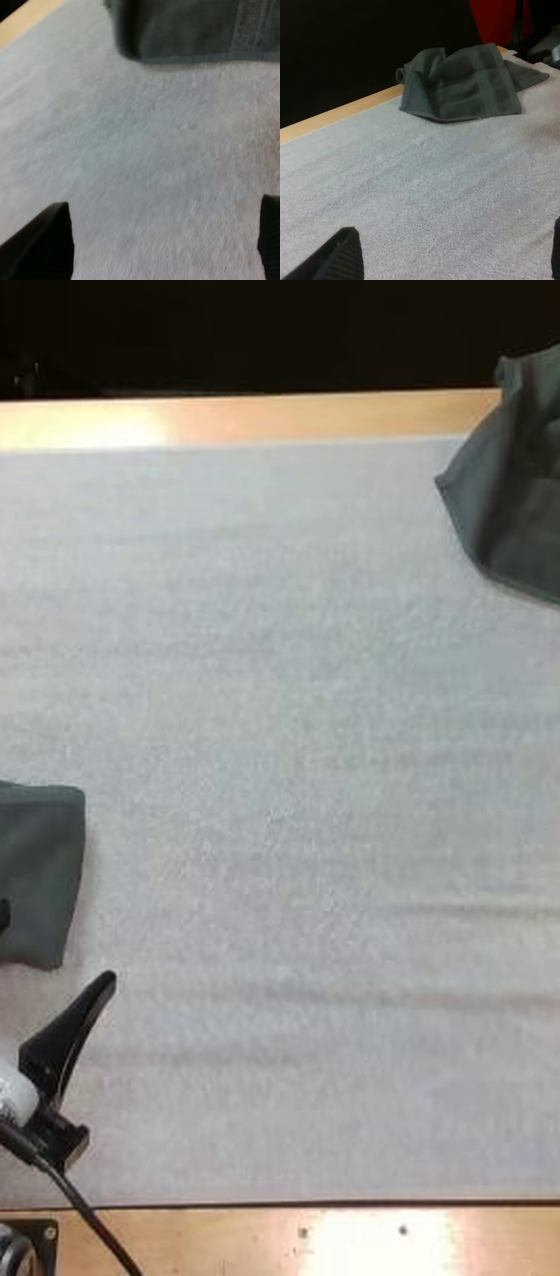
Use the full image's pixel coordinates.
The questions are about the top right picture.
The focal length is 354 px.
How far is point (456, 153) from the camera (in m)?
0.598
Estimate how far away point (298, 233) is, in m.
0.425
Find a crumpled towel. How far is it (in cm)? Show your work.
Position in the image: (464, 84)
Edges: (403, 88), (548, 76)
Size in the image = sqrt((548 - 403)^2 + (88 - 76)^2) = 145 px
True size ≈ 31.8 cm
Depth = focal length * true size / size in the image = 354 * 31.8 / 145 = 77.6 cm
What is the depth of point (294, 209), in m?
0.454
